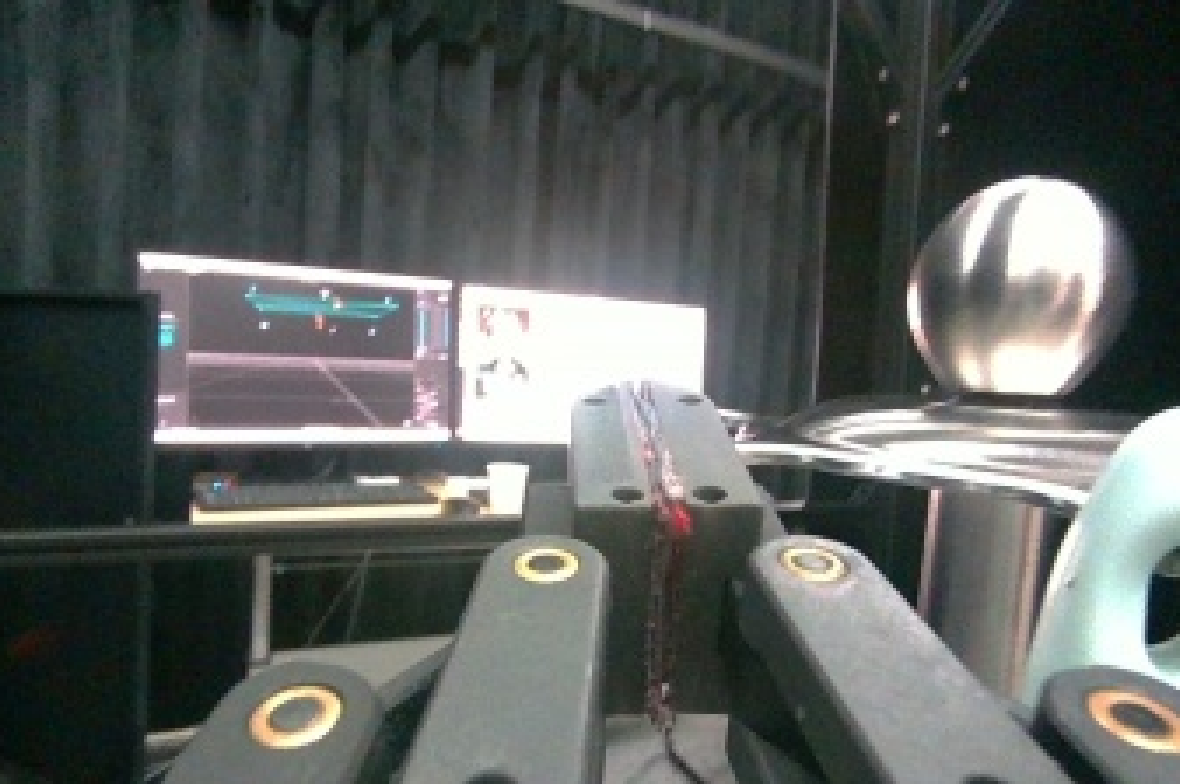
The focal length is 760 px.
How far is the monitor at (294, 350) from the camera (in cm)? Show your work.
Actual span ≈ 55.3 cm
Edges: (159, 350), (449, 350)
Span in the image = 449 − 159 = 290 px
Depth = focal length × actual span ÷ span in the image = 760 × 55.3 ÷ 290 = 144.9 cm
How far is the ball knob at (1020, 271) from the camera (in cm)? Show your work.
Actual span ≈ 3.4 cm
Edges: (1020, 180), (1020, 393)
Span in the image = 393 − 180 = 213 px
Depth = focal length × actual span ÷ span in the image = 760 × 3.4 ÷ 213 = 12.1 cm
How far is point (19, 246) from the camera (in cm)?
166.5
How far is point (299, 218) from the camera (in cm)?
192.7
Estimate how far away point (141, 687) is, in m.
1.406
